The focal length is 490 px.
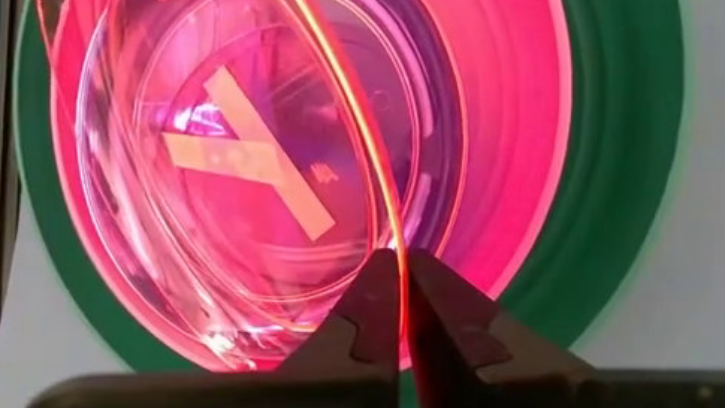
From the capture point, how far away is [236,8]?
0.591 feet

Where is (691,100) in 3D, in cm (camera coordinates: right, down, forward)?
(11.2, -3.5, 16.6)

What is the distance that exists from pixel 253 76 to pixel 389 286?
0.123 meters

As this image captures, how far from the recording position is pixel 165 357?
20.0cm

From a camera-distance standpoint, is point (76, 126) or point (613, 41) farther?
point (76, 126)

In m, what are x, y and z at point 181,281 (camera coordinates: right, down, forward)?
(-0.070, 0.030, 0.186)

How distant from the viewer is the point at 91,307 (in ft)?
0.691

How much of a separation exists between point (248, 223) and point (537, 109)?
107 mm

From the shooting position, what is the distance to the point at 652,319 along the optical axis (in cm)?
16.9

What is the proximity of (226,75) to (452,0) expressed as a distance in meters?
0.087

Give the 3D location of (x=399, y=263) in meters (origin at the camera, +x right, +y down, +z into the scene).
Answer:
(0.007, 0.012, 0.098)

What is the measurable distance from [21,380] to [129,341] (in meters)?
0.099

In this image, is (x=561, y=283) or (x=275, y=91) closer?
(x=561, y=283)

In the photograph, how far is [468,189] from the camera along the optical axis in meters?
0.161

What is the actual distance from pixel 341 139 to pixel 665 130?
0.102m

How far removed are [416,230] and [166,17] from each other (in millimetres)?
125

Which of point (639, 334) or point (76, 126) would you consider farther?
point (76, 126)

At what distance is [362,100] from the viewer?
0.572 ft

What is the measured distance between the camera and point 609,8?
0.512ft

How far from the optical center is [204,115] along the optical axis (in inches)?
7.32

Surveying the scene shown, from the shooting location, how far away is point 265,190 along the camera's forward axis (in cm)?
18.0
